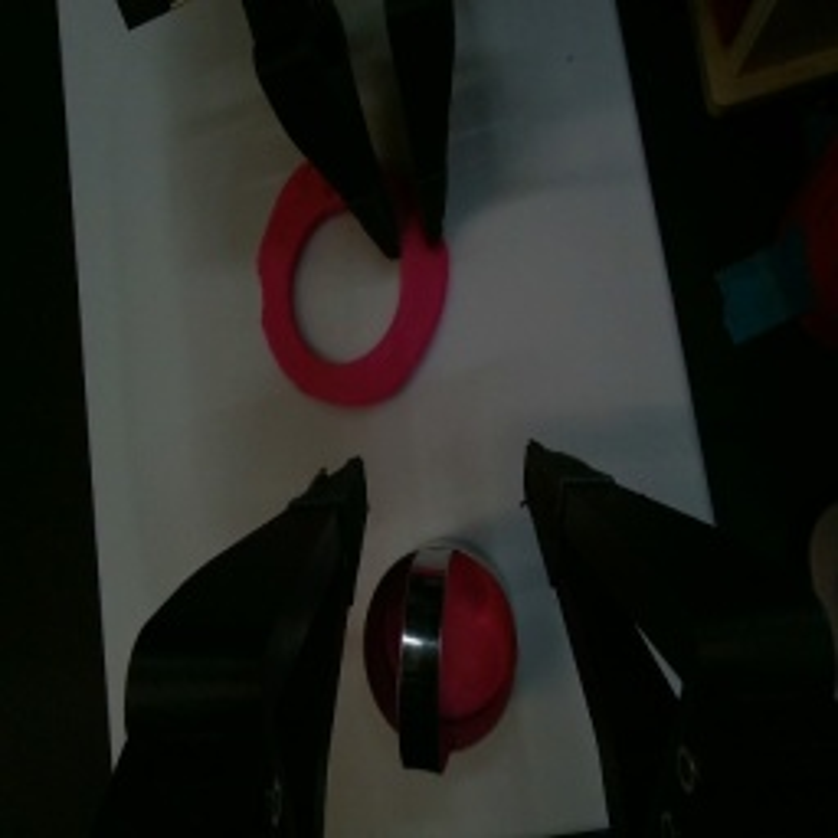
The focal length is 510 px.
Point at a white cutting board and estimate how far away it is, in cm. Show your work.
Pixel: (558, 328)
Edge pixels: (93, 432), (684, 390)
Apparent size = sqrt((684 - 93)^2 + (432 - 390)^2) = 592 px
Physical size: about 24.8 cm
Distance from the camera = focal length * physical size / apparent size = 510 * 24.8 / 592 = 21.4 cm
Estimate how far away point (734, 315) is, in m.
0.188
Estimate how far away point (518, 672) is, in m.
0.192
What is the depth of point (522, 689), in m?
0.192
